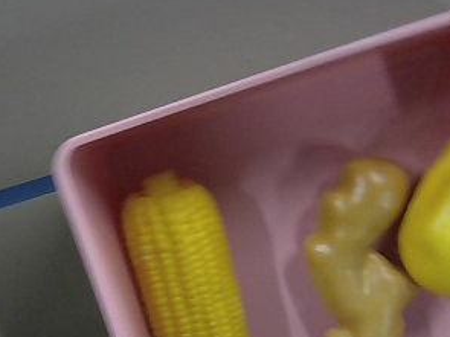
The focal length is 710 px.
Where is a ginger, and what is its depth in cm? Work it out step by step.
Location: (365, 292)
Edge pixels: (317, 287), (408, 281)
Apparent size = sqrt((408 - 317)^2 + (287 - 281)^2) = 91 px
Physical size: about 4.8 cm
Depth = focal length * physical size / apparent size = 710 * 4.8 / 91 = 37.5 cm
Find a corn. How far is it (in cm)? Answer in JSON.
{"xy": [176, 238], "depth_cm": 34.7}
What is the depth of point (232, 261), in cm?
39.3
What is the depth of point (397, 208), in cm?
37.1
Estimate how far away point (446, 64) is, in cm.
38.0
